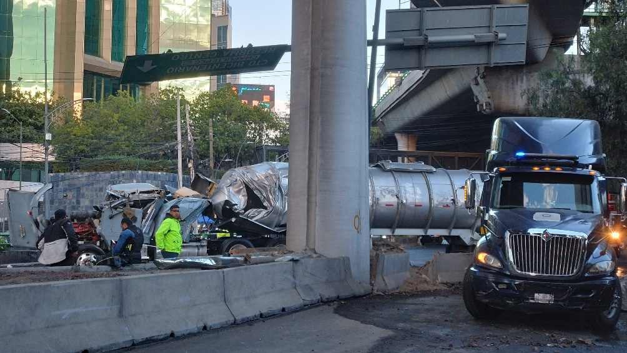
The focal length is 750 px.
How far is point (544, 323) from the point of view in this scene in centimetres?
1170

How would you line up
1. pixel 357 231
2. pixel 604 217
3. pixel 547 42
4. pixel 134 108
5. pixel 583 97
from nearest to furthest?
pixel 604 217 → pixel 357 231 → pixel 583 97 → pixel 547 42 → pixel 134 108

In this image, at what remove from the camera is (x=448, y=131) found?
173 ft

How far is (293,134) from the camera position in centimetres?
1555

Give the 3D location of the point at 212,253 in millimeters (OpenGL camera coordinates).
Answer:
(-3272, -2512, -24422)

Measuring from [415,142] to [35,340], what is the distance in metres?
51.3

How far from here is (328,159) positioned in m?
14.8

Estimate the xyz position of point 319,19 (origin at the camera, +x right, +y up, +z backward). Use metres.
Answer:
(0.12, 3.14, -15.08)

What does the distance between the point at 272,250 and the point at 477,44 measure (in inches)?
267

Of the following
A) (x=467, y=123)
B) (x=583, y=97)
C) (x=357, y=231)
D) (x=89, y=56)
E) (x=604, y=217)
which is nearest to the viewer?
(x=604, y=217)

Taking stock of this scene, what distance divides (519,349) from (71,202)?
47169 mm

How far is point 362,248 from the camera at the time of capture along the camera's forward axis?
1511 cm

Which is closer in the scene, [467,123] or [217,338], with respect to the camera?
[217,338]

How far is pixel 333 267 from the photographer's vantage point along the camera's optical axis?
1397 cm

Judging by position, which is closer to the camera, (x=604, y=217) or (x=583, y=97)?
(x=604, y=217)

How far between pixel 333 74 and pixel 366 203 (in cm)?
275

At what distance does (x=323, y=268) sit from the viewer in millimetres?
13625

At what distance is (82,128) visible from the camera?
194ft

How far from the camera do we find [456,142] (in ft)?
186

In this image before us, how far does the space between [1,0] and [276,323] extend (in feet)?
227

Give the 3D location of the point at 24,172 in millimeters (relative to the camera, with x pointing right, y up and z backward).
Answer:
(-25679, 389, -66938)

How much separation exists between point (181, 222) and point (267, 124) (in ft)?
135

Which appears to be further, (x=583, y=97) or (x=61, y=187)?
(x=61, y=187)
